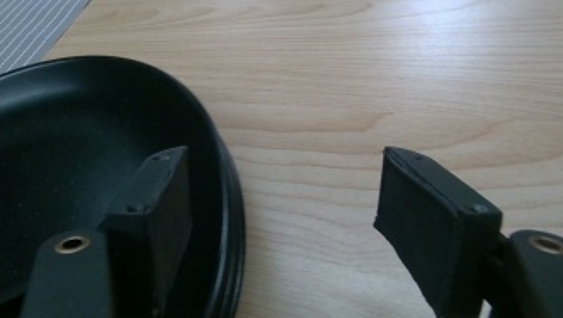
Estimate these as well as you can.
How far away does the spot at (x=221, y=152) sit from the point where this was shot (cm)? In this image, the depth of the spot at (x=221, y=152) is roughly 15 centimetres.
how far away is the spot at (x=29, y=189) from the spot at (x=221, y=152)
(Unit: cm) A straight line from the spot at (x=221, y=152) to the spot at (x=29, y=189) would be 12 centimetres long.
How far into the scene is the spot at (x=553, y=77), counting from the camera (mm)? The distance from the camera to the spot at (x=553, y=77) is 193 millimetres.
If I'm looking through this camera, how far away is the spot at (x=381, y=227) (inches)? The estimated depth of the spot at (x=381, y=227) from the camera is 4 inches.
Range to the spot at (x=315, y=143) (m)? The spot at (x=315, y=143) has a depth from the camera of 0.19 metres.
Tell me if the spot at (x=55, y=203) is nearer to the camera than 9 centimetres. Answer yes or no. no
